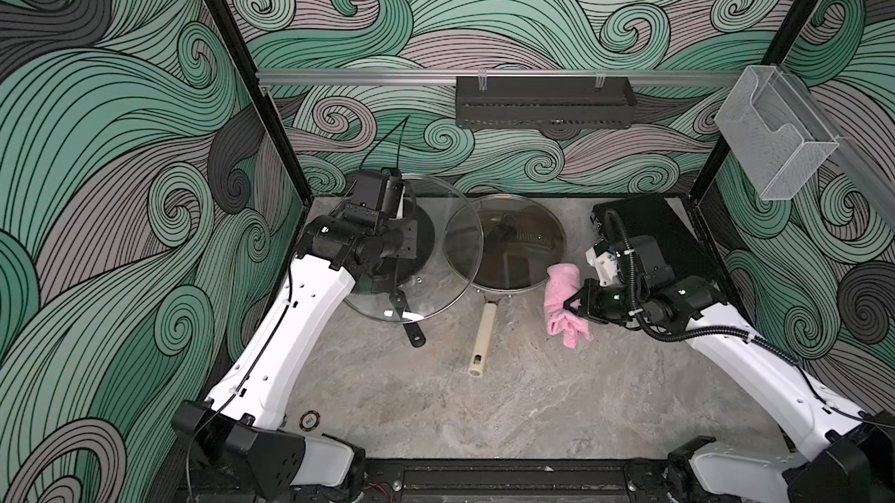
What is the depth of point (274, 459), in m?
0.41
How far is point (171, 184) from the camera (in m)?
0.74
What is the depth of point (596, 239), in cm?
111.8
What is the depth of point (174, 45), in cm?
75.2
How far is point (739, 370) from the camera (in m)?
0.49
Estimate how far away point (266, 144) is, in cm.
106.7
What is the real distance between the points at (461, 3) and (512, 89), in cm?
21.3
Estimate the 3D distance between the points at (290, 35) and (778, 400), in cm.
107.3
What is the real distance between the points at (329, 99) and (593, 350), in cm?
88.4
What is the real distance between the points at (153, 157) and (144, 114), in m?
0.07
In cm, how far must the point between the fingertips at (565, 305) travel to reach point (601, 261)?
11.4
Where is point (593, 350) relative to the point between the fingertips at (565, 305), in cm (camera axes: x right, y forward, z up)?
8.8, 12.8, -12.5
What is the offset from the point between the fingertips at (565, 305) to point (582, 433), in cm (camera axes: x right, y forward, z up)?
3.7, 1.8, -25.9
